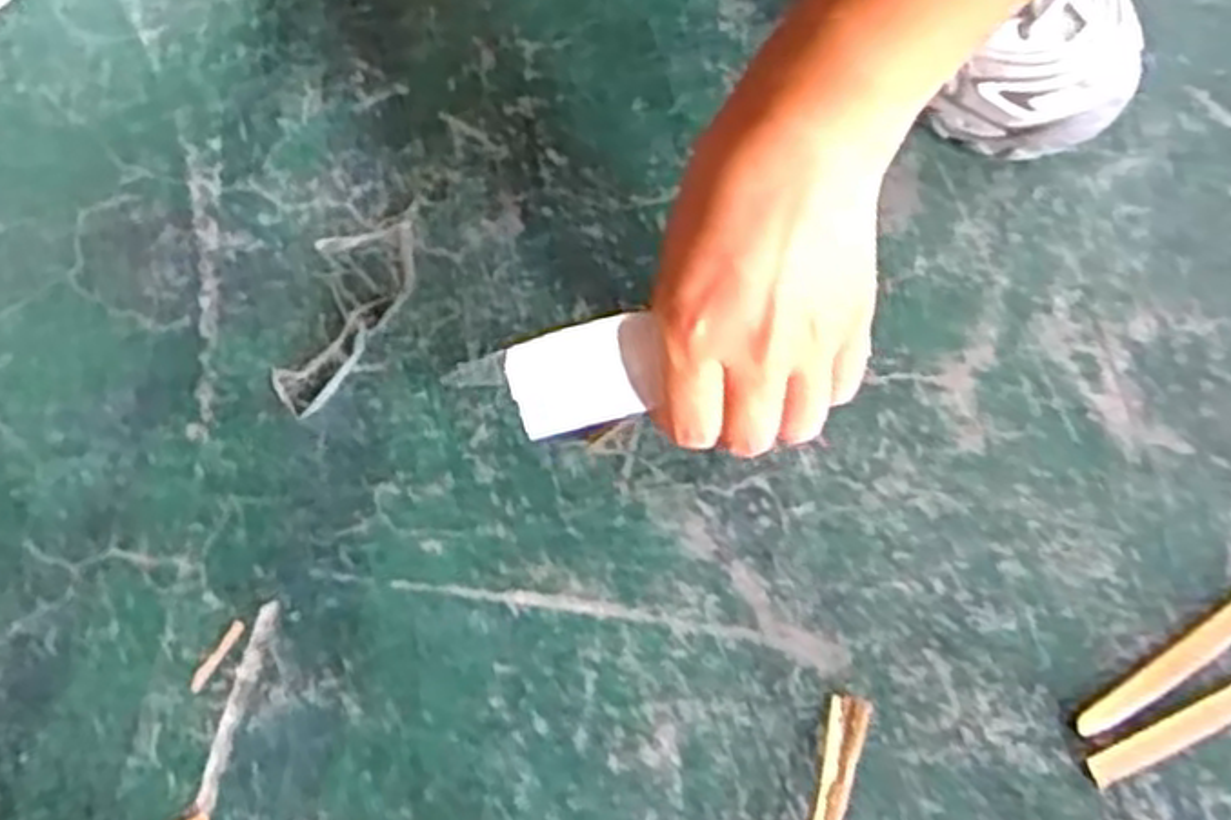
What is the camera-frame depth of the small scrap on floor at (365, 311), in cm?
49.9
